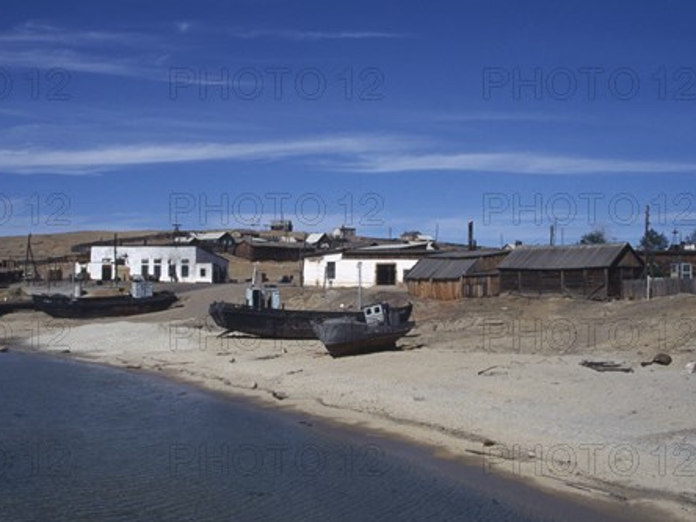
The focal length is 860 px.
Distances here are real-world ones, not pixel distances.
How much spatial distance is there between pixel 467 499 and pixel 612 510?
246 cm

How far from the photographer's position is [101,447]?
2094 cm

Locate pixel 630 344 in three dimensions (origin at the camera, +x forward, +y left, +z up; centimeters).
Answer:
(2902, -942, -277)

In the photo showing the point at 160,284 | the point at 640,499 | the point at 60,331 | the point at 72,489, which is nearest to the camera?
the point at 640,499

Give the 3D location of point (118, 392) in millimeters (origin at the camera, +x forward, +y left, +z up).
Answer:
(30775, 8245, -4730)

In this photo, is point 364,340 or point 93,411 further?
point 364,340

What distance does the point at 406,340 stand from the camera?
37276mm

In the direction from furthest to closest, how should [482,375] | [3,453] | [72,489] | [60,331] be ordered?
1. [60,331]
2. [482,375]
3. [3,453]
4. [72,489]

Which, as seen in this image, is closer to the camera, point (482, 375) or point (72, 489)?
point (72, 489)

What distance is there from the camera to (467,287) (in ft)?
167

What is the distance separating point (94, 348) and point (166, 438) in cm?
2744

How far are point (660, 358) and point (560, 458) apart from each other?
927 centimetres

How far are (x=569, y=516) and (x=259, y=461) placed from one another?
7.48 m

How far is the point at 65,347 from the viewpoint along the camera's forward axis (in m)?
49.8

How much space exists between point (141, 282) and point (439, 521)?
163 ft

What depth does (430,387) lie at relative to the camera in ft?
82.0

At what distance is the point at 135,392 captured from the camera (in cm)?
3067

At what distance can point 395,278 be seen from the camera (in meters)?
62.8

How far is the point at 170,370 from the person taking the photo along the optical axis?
36251mm

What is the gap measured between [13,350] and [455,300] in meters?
25.6

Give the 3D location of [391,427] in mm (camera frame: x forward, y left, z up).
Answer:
(21470, -1065, -4120)

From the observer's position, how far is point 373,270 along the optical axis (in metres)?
63.0

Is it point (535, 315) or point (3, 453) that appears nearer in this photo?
point (3, 453)
